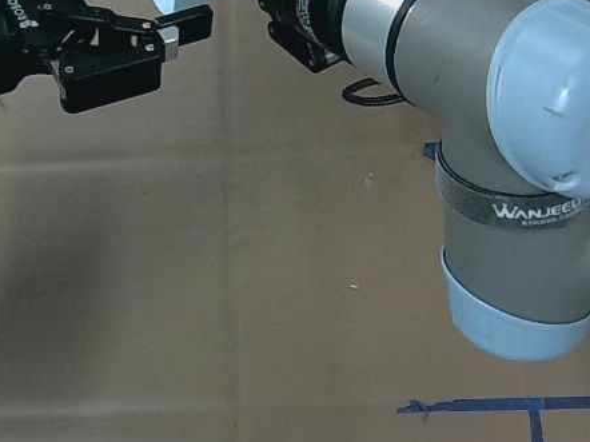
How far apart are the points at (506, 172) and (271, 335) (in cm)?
42.8
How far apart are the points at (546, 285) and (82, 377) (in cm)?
46.1
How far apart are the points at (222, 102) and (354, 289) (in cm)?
22.2
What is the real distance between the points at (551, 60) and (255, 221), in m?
0.496
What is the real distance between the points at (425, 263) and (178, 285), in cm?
22.1
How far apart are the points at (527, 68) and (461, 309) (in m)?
0.155
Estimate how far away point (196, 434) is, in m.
0.778
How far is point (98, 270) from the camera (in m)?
0.842
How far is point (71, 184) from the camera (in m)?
0.878
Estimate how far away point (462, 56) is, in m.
0.412
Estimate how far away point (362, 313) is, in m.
0.819
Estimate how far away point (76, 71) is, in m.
0.504
